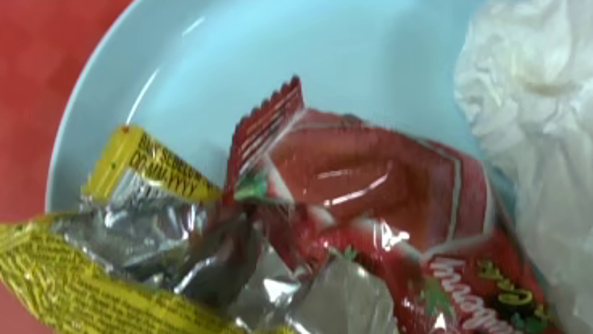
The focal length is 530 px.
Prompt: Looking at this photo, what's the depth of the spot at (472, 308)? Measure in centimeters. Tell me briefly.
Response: The spot at (472, 308) sits 12.8 centimetres from the camera.

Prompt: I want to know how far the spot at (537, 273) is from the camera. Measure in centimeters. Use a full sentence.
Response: In camera coordinates, the spot at (537, 273) has a depth of 13.5 centimetres.

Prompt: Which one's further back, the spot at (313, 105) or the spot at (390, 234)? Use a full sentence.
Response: Depth comparison of the spot at (313, 105) and the spot at (390, 234): the farther is the spot at (313, 105).

